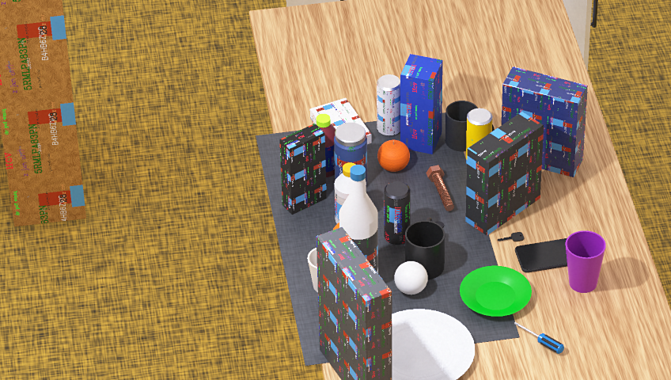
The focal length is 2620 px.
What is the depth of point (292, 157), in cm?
533.0
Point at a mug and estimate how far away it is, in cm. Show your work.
Pixel: (426, 246)
Edges: (405, 248), (444, 248)
Span in pixels = 444 − 405 = 39 px
Real span ≈ 7.7 cm
Depth = focal length × real span ÷ span in pixels = 2620 × 7.7 ÷ 39 = 517.3 cm
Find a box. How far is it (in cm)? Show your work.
Pixel: (421, 103)
Edges: (401, 103), (442, 104)
Span in pixels = √((442 − 401)² + (104 − 103)²) = 41 px
Real span ≈ 9.0 cm
Depth = focal length × real span ÷ span in pixels = 2620 × 9.0 ÷ 41 = 575.1 cm
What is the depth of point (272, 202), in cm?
546.5
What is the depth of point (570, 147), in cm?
545.4
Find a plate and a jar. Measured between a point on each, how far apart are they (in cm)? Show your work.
Plate: pixel (430, 346), depth ≈ 514.6 cm
Jar: pixel (350, 146), depth ≈ 539.4 cm
Difference across the image ≈ 42.5 cm
Depth difference = 539.4 − 514.6 = 24.8 cm
Distance = √(difference across the image² + depth difference²) = √(42.5² + 24.8²) = 49.2 cm
